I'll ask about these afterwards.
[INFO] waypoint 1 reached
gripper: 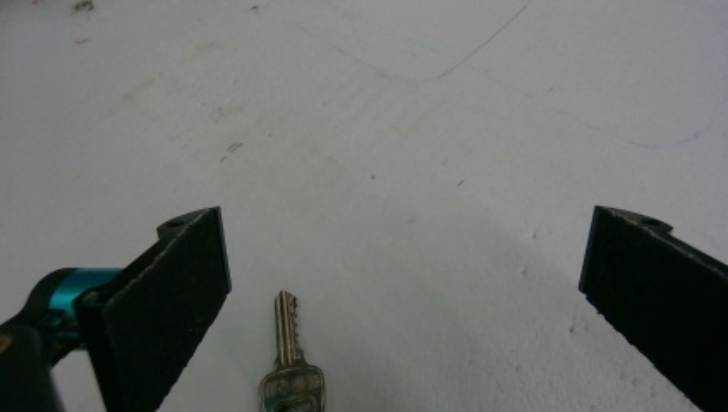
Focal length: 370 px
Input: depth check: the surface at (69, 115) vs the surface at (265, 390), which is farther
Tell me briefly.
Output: The surface at (69, 115) is the more distant one.
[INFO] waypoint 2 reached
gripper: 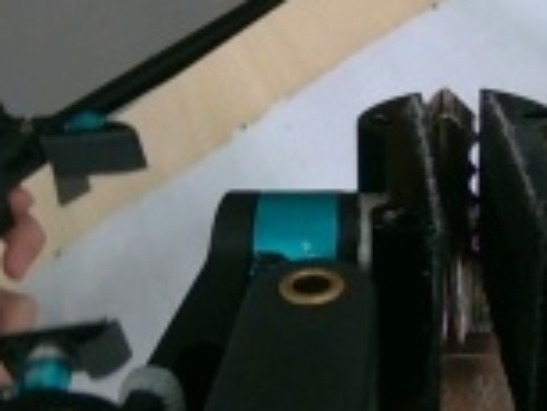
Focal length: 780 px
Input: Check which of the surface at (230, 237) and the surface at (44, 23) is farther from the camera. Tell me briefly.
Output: The surface at (44, 23), it's more distant.
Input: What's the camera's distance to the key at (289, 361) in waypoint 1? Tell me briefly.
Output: It's 14.8 cm away.
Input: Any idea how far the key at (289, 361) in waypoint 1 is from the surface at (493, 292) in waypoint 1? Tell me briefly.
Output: It's about 8.9 cm.
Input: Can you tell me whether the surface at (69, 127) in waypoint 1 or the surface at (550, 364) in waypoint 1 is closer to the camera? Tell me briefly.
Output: The surface at (550, 364) in waypoint 1, by the look of it.
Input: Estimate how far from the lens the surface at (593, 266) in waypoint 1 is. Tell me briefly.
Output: That's 9.1 cm.
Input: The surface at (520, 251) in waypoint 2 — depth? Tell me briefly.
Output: Somewhere near 8.5 cm.
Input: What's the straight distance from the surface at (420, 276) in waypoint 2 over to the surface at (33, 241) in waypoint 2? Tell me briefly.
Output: About 31.0 cm apart.
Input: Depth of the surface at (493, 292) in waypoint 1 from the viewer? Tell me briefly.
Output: 15.8 cm, roughly.
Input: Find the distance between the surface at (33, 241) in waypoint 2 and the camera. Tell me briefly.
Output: It's roughly 36.5 cm from the lens.
